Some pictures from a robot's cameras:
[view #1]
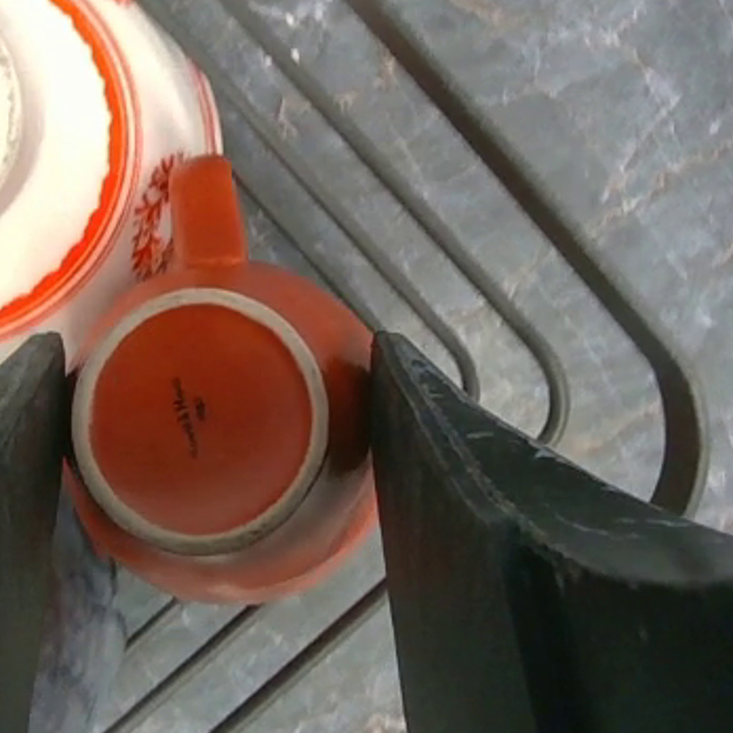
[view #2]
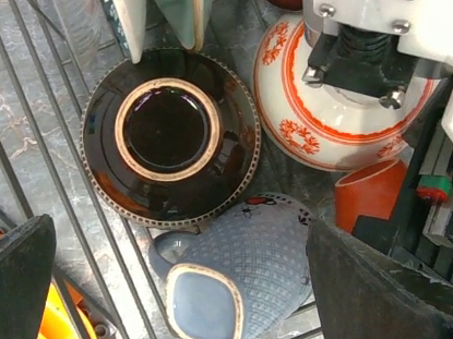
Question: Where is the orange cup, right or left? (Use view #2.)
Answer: Right.

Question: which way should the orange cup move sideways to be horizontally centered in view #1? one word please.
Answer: Right.

